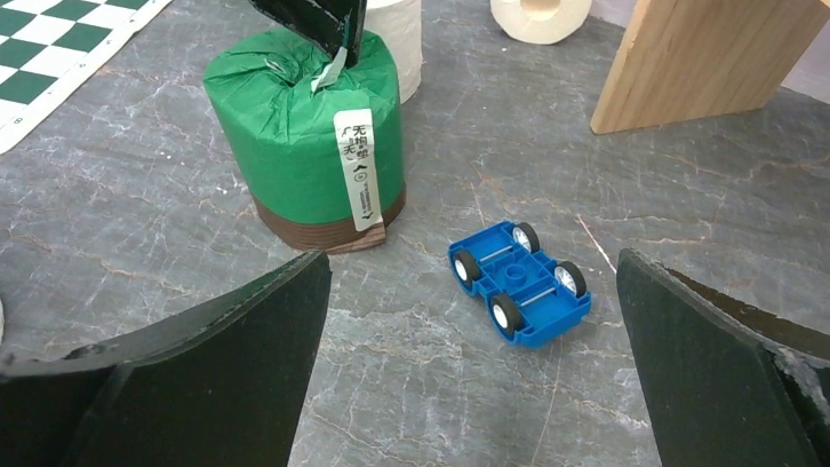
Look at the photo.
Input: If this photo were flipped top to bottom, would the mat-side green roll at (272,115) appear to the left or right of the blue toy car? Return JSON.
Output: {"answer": "left"}
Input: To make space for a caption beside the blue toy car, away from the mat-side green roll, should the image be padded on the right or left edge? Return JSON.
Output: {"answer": "right"}
